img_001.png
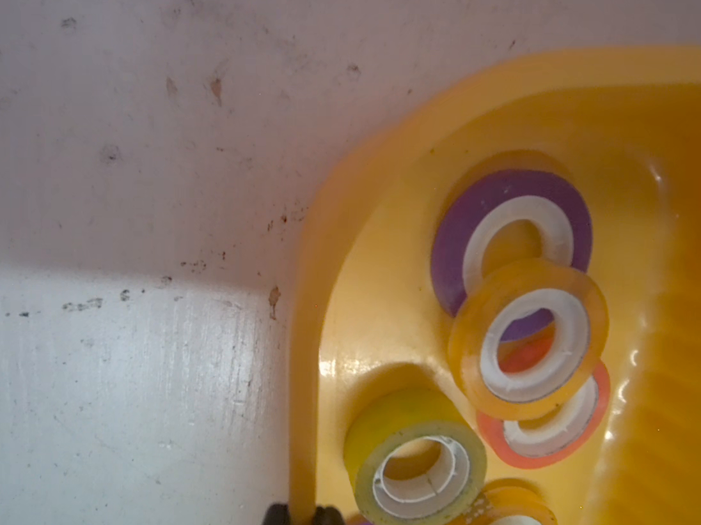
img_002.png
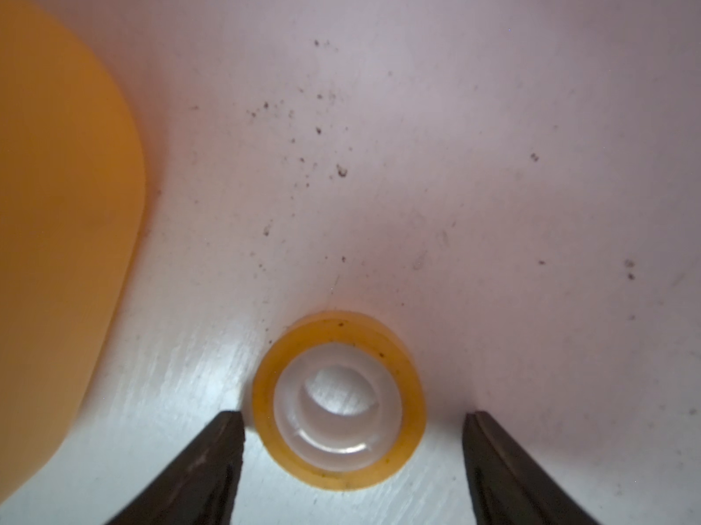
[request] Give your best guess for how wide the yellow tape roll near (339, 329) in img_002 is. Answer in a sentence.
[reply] The yellow tape roll near (339, 329) in img_002 is approximately 54 mm in width.
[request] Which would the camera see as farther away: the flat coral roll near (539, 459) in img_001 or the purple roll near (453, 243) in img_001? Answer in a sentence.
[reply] Of the flat coral roll near (539, 459) in img_001 and the purple roll near (453, 243) in img_001, the one sitting further away is the flat coral roll.
